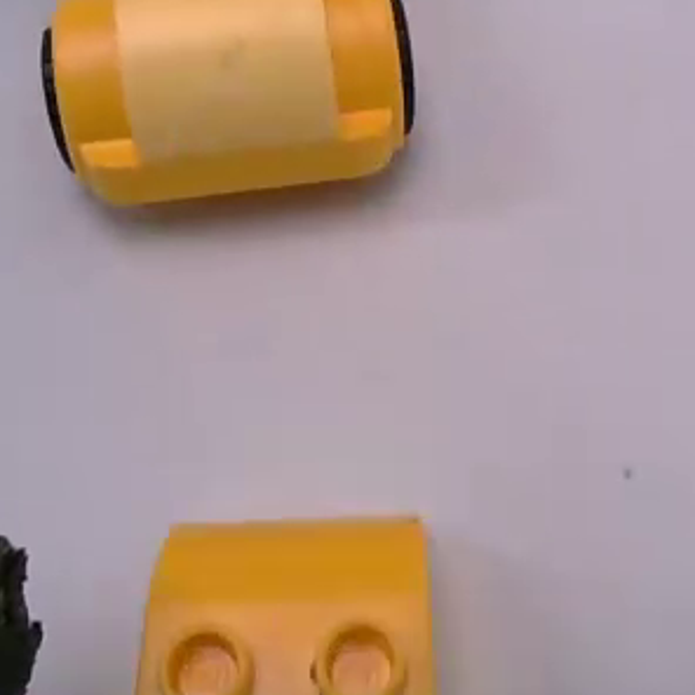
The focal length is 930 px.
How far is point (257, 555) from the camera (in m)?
0.10
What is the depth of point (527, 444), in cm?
13.5
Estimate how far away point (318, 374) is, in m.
0.14
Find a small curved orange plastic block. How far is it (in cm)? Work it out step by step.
Location: (292, 571)
Edge pixels: (139, 659), (433, 659)
Span in the image = 433 − 139 = 294 px
True span ≈ 3.1 cm
Distance = focal length × true span ÷ span in the image = 930 × 3.1 ÷ 294 = 9.8 cm
